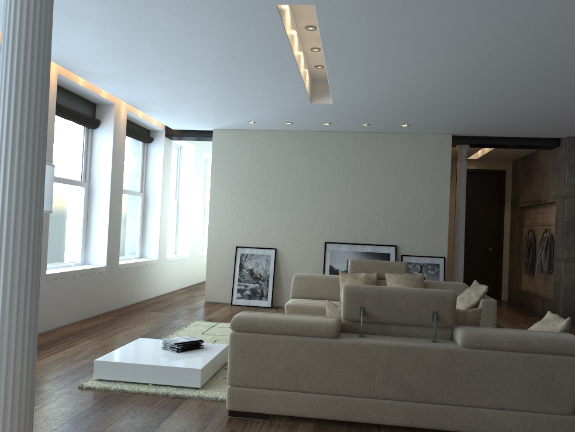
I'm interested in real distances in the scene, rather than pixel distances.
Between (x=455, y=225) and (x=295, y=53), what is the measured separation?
5.03 meters

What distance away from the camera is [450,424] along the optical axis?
339 cm

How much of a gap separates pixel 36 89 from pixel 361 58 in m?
3.72

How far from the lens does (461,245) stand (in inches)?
346

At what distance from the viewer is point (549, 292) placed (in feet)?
29.5

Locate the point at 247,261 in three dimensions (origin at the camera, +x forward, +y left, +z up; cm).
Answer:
(879, 67, -78)

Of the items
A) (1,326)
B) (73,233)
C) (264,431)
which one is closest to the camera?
(1,326)

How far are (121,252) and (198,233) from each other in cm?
316

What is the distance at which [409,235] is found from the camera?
8.51 m

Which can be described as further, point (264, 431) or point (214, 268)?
point (214, 268)

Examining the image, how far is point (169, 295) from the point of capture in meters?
9.51

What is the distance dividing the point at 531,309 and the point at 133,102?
307 inches

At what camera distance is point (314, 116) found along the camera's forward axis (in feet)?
25.2

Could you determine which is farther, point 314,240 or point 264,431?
point 314,240

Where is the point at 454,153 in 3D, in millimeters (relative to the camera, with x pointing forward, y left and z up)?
(10444, -3373, 1256)

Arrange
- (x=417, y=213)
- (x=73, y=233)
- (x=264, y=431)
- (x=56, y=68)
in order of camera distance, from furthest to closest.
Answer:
(x=417, y=213), (x=73, y=233), (x=56, y=68), (x=264, y=431)

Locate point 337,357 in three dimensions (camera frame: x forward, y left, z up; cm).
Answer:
(350, -34, -95)

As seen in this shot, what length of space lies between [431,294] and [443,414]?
30.7 inches

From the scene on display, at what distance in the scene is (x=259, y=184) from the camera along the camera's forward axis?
8869 mm

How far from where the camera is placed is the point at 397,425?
3.44 m

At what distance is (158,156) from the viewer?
371 inches

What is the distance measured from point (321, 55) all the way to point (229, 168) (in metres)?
3.51

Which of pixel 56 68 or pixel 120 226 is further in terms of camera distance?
pixel 120 226
